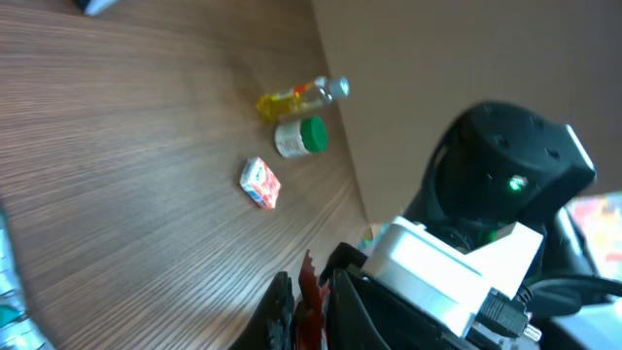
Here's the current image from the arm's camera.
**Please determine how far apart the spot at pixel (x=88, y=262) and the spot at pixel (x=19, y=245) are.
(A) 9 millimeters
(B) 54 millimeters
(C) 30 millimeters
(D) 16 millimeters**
B

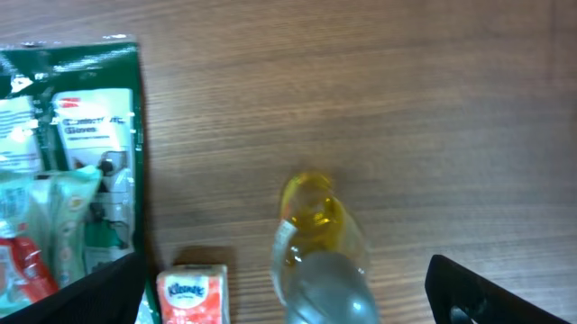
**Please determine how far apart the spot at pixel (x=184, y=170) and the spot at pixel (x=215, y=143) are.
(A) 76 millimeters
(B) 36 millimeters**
B

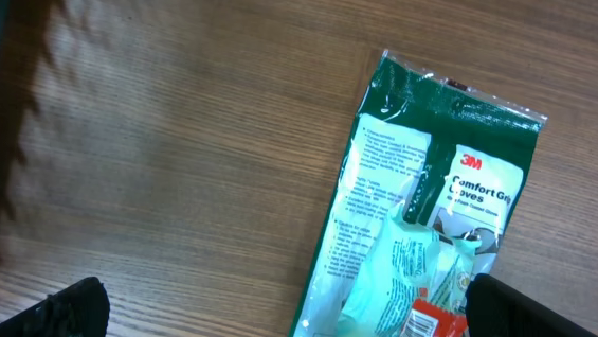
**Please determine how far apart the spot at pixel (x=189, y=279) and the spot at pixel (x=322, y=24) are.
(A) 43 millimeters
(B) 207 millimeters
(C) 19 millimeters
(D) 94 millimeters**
B

